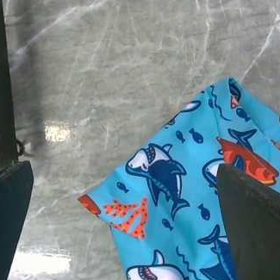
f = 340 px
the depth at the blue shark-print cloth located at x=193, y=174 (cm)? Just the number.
34.6
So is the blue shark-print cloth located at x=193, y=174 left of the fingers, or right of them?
right
